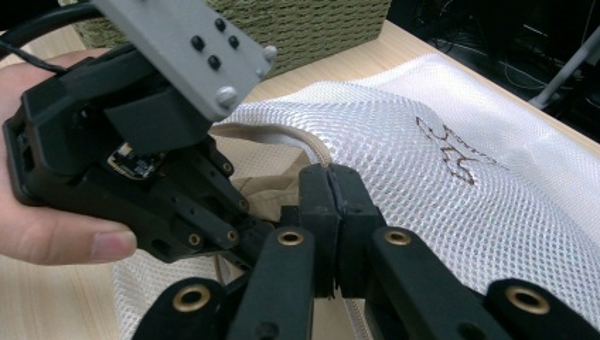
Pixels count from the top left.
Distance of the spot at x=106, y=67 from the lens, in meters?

0.073

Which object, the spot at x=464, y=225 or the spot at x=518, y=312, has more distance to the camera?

spot at x=464, y=225

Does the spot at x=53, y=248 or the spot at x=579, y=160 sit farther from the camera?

spot at x=579, y=160

